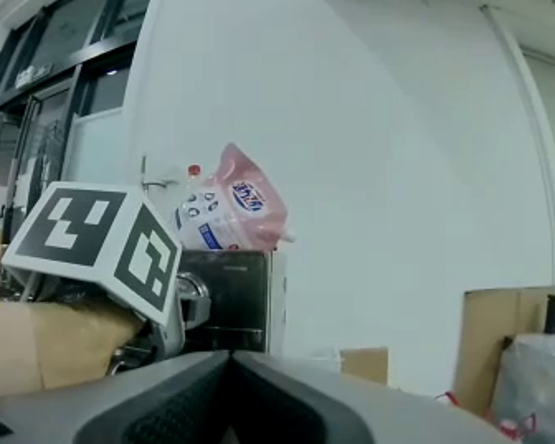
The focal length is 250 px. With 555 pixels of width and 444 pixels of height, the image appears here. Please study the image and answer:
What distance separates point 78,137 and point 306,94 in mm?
1847

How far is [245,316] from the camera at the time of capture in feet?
0.92

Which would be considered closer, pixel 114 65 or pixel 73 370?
pixel 73 370

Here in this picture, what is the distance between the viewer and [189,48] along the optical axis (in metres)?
1.22

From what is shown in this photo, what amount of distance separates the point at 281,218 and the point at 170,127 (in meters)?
1.04

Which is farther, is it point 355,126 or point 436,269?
point 355,126

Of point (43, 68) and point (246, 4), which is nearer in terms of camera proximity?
point (246, 4)

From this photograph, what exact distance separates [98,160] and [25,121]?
4.347ft

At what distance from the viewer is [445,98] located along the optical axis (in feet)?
3.46

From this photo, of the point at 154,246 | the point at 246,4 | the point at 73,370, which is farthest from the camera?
the point at 246,4

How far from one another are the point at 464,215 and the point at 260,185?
1.01 meters

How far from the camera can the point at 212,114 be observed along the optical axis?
113.8 centimetres

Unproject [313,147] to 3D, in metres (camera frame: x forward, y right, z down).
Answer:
(1.072, 0.158, -0.322)

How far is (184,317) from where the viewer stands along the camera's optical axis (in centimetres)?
19.5

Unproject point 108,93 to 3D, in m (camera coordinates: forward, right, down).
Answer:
(1.732, -1.433, -1.155)

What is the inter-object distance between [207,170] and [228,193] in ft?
2.45

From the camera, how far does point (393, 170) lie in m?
1.03

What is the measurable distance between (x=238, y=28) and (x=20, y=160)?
7.809ft

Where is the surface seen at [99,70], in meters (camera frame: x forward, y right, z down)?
(1.742, -1.578, -1.441)

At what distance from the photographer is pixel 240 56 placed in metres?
1.17

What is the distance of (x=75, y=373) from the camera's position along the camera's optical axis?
0.09m

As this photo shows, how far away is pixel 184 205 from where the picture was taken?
16.11 inches

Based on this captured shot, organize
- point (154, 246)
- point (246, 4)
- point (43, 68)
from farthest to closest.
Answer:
point (43, 68) > point (246, 4) > point (154, 246)
